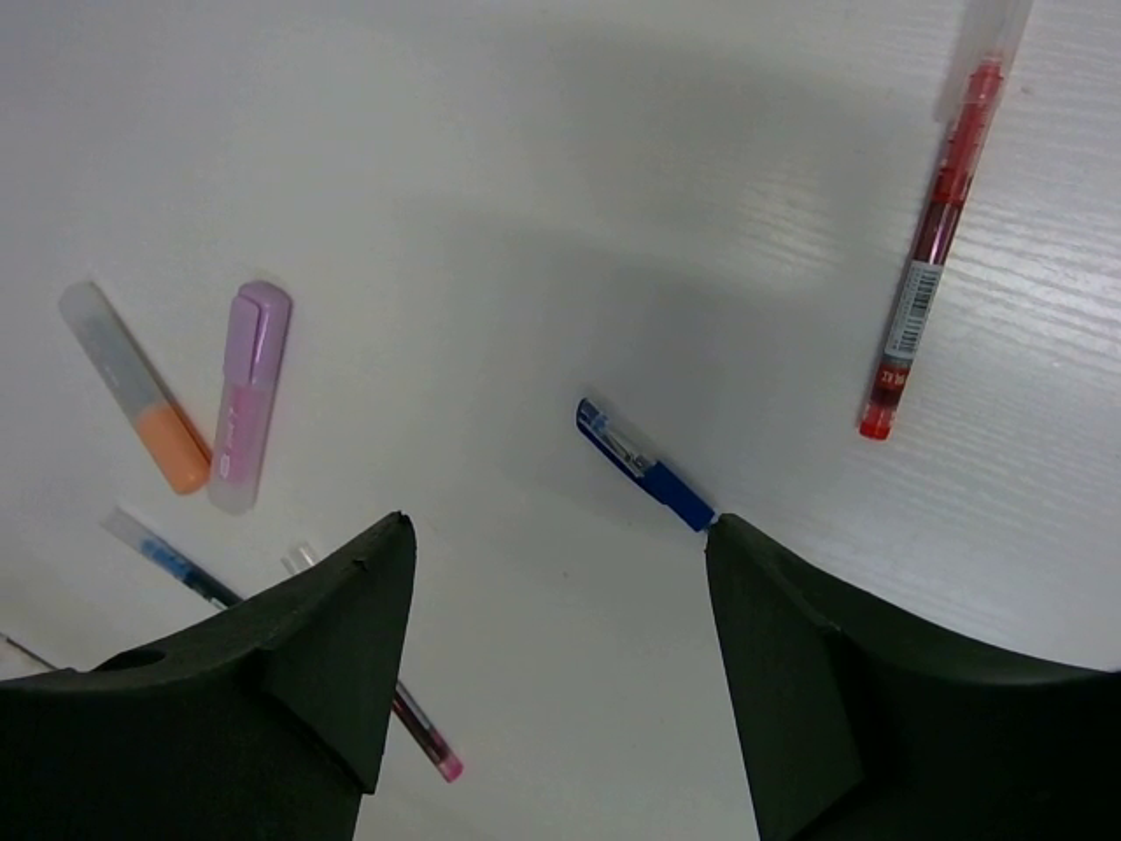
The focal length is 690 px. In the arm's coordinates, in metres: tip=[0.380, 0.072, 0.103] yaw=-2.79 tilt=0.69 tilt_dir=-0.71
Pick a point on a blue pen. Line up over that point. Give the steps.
Blue pen: pixel (598, 428)
Spot straight below the gripper: (682, 409)
Gap right in the image ≈ -0.032 m
Gap up in the image ≈ -0.009 m
Image right, in the arm's axes = (cos(yaw), sin(yaw)) = (cos(-2.79), sin(-2.79)) = (-0.939, -0.344)
Image up, in the arm's axes = (-sin(yaw), cos(yaw)) = (0.344, -0.939)
Move = gap right × image right + gap up × image up = -0.032 × (-0.939, -0.344) + (-0.009) × (0.344, -0.939) = (0.027, 0.019) m
New position = tip + move = (0.380, 0.072) + (0.027, 0.019) = (0.407, 0.091) m
Length of the move = √(0.027² + 0.019²) = 0.033 m
Lined up to begin with (within 0.02 m)? 0.033 ≥ 0.02, so no
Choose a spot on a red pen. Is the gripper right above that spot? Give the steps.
Red pen: pixel (999, 34)
Spot straight below the gripper: (682, 409)
Gap right in the image ≈ 0.086 m
Gap up in the image ≈ 0.115 m
Image right, in the arm's axes = (cos(yaw), sin(yaw)) = (cos(-2.79), sin(-2.79)) = (-0.939, -0.344)
Image up, in the arm's axes = (-sin(yaw), cos(yaw)) = (0.344, -0.939)
Move = gap right × image right + gap up × image up = 0.086 × (-0.939, -0.344) + 0.115 × (0.344, -0.939) = (-0.041, -0.138) m
New position = tip + move = (0.380, 0.072) + (-0.041, -0.138) = (0.339, -0.066) m
Length of the move = √((-0.041)² + (-0.138)²) = 0.144 m
Lined up (within 0.02 m)? 0.144 ≥ 0.02, so no
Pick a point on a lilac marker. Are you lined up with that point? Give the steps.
Lilac marker: pixel (263, 307)
Spot straight below the gripper: (682, 409)
Gap right in the image ≈ -0.182 m
Gap up in the image ≈ 0.034 m
Image right, in the arm's axes = (cos(yaw), sin(yaw)) = (cos(-2.79), sin(-2.79)) = (-0.939, -0.344)
Image up, in the arm's axes = (-sin(yaw), cos(yaw)) = (0.344, -0.939)
Move = gap right × image right + gap up × image up = -0.182 × (-0.939, -0.344) + 0.034 × (0.344, -0.939) = (0.183, 0.031) m
New position = tip + move = (0.380, 0.072) + (0.183, 0.031) = (0.563, 0.103) m
Length of the move = √(0.183² + 0.031²) = 0.186 m
Lined up (within 0.02 m)? 0.186 ≥ 0.02, so no
